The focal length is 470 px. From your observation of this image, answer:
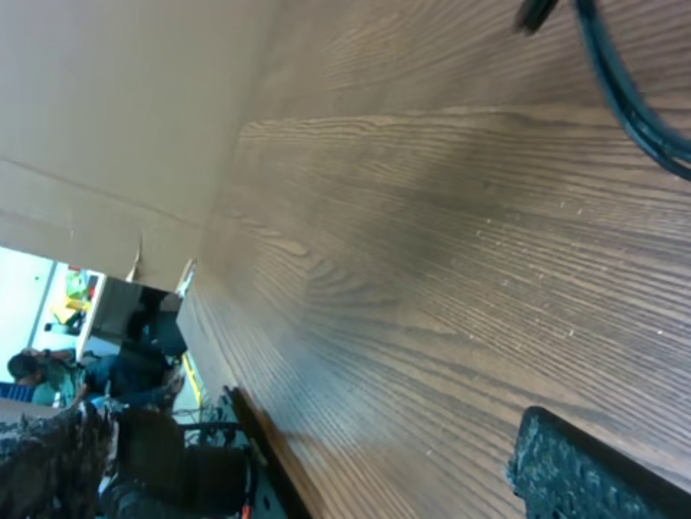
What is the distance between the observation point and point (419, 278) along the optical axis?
373 mm

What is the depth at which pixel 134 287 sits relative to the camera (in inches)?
131.37

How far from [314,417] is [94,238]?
61.0 cm

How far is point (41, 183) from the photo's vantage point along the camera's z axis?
2.527ft

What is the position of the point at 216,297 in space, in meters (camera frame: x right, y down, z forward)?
(-0.212, 0.063, 0.758)

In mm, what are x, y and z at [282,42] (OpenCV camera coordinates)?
(-115, -397, 847)

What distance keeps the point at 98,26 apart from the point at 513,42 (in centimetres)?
72.3

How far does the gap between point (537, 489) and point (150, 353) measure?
12.106ft

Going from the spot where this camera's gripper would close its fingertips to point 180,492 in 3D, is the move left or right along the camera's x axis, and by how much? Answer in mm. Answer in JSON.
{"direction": "left", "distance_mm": 138}

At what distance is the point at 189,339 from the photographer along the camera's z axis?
826 millimetres

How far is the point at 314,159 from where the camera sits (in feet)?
1.952

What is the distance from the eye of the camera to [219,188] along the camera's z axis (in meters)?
0.926

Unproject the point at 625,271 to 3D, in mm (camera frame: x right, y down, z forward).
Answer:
(144, 6, 248)

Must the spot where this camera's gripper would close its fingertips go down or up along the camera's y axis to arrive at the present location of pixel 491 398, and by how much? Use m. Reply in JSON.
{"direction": "down", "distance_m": 0.051}

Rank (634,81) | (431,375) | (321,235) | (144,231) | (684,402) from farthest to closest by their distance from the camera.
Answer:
(144,231) → (321,235) → (431,375) → (634,81) → (684,402)

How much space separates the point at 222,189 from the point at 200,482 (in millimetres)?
606

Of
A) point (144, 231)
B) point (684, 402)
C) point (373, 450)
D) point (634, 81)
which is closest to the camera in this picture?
point (684, 402)

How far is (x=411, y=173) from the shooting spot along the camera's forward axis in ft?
1.373

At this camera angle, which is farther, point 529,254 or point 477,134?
point 477,134

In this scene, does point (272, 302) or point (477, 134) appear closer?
point (477, 134)

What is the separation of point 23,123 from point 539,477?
909 mm

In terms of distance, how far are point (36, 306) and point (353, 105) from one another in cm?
353.3

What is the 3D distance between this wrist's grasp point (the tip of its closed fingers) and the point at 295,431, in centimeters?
39.1

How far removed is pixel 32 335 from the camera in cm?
324.0

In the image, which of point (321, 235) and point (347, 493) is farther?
point (321, 235)

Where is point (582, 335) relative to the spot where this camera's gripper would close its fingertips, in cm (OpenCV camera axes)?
(13.2, 0.6, 16.2)

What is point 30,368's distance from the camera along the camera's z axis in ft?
10.106
